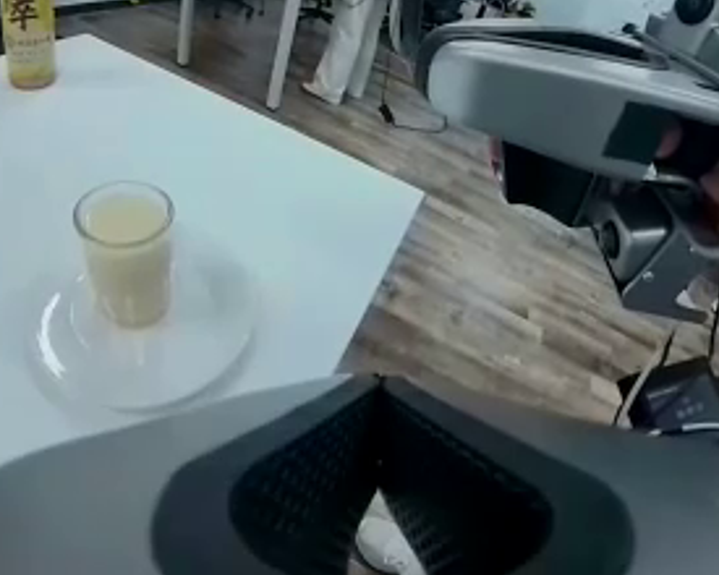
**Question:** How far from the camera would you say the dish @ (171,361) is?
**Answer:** Looks like 23.5 centimeters.

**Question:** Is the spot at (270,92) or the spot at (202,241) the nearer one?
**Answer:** That would be the spot at (202,241).

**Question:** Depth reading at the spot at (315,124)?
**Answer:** It's about 194.0 centimeters away.

